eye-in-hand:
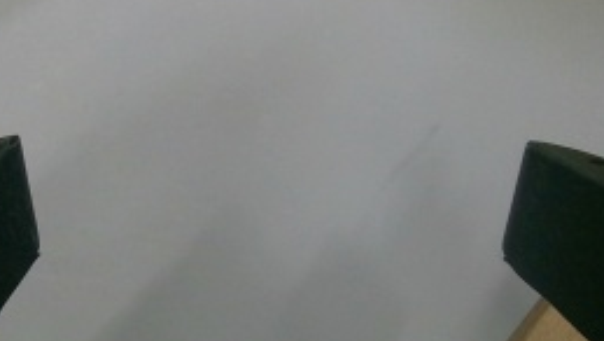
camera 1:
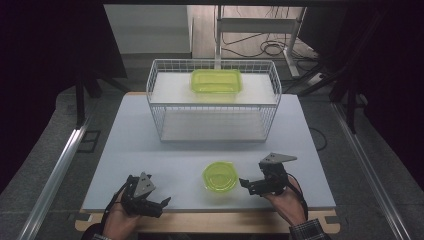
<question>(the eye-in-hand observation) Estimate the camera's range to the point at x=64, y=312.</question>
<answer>roughly 12.4 cm</answer>
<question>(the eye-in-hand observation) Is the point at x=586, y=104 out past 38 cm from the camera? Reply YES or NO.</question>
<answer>NO</answer>
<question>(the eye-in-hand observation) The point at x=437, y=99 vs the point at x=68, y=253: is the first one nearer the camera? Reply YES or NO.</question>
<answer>NO</answer>
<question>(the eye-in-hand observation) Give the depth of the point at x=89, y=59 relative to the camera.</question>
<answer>roughly 16.1 cm</answer>
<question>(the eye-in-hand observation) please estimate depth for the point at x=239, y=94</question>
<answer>roughly 15.5 cm</answer>
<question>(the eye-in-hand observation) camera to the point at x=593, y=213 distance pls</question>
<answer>roughly 7.9 cm</answer>
